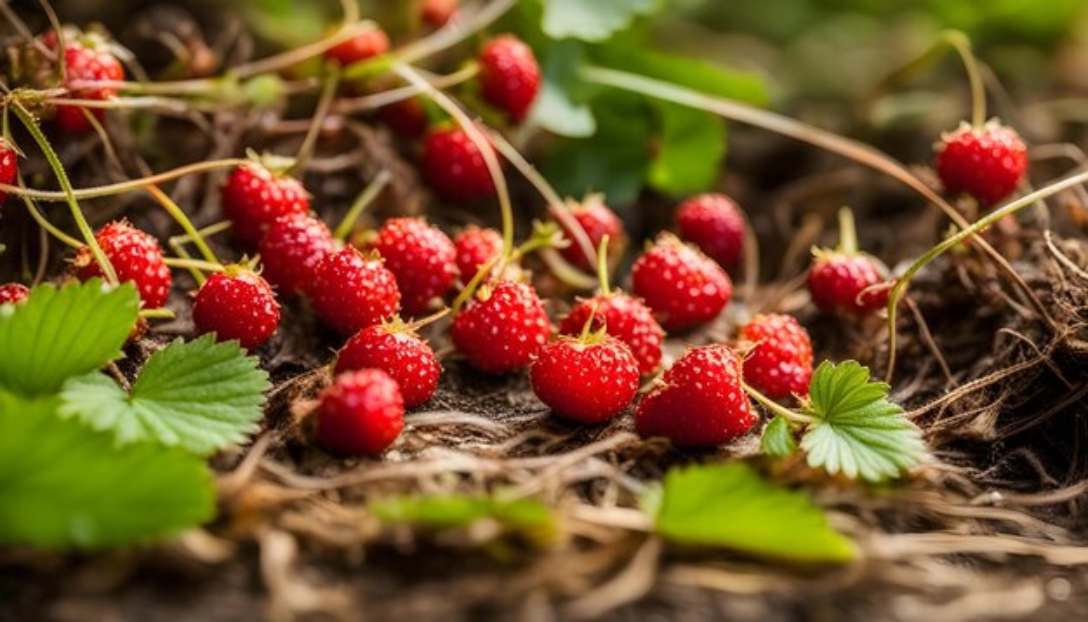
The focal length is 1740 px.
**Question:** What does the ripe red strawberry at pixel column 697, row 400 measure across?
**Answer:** 0.5 inches

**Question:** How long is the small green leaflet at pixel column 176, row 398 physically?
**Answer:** 1.1 inches

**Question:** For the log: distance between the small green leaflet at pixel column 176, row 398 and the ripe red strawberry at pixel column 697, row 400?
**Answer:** 2.9 inches

